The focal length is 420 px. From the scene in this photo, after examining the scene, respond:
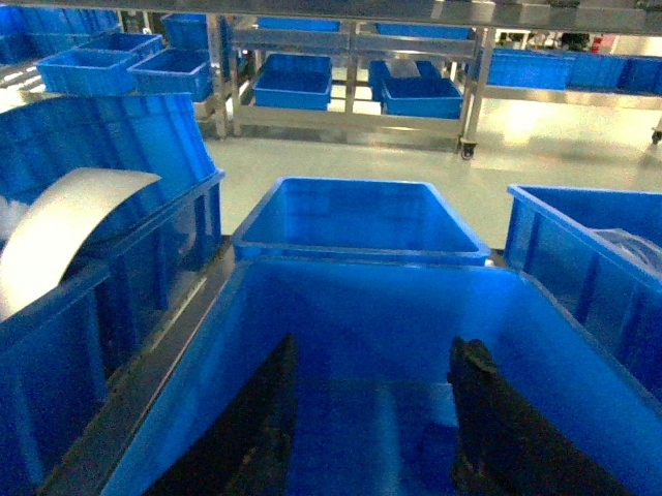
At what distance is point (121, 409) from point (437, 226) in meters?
0.538

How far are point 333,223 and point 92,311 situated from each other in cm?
55.4

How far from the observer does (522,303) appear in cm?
43.8

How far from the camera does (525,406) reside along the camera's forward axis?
77 millimetres

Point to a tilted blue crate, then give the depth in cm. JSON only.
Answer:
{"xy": [113, 135], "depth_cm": 52.8}

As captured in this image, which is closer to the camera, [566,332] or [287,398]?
[287,398]

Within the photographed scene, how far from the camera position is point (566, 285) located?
0.659 metres

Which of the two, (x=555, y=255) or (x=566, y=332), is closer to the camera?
(x=566, y=332)

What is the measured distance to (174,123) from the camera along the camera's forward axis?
710mm

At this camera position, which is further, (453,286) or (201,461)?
(453,286)

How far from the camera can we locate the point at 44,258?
0.384 meters

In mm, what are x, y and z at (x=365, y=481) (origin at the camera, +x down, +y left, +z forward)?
(209, -24, 388)

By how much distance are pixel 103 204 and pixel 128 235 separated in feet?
0.316

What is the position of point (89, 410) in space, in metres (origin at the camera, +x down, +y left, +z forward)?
(0.158, 0.259, 0.429)

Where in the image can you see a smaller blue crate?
(356,217)

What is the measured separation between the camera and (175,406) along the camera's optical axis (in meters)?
0.247

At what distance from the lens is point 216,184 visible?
0.844 m

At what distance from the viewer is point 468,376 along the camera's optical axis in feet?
0.281

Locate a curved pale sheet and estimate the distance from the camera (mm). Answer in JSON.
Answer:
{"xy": [62, 227], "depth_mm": 393}

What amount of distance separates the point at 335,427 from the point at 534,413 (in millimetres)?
401
